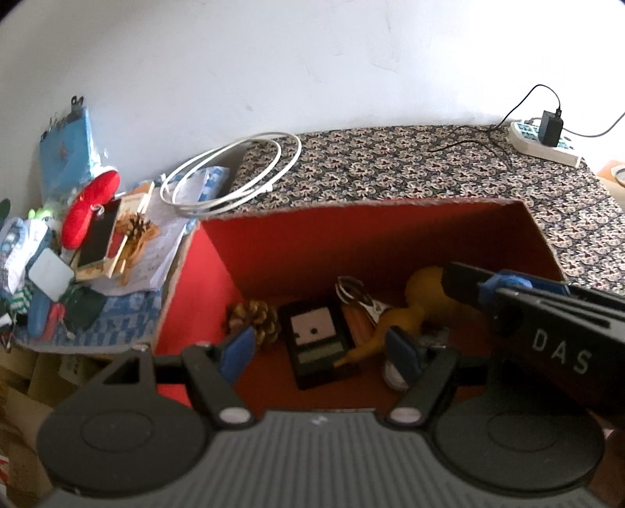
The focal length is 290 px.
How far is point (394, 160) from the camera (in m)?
0.47
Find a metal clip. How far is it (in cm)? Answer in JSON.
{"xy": [357, 293], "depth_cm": 28.4}
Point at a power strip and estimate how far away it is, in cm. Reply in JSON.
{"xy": [548, 152], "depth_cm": 41.4}
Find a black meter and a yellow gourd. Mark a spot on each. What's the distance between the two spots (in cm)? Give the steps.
Black meter: pixel (318, 342), depth ≈ 26.2 cm
Yellow gourd: pixel (424, 299), depth ≈ 25.1 cm
Difference across the image ≈ 10.4 cm
Depth difference = 26.2 − 25.1 = 1.1 cm
Distance = √(difference across the image² + depth difference²) = √(10.4² + 1.1²) = 10.5 cm
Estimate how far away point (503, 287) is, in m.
0.10
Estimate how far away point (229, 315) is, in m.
0.28
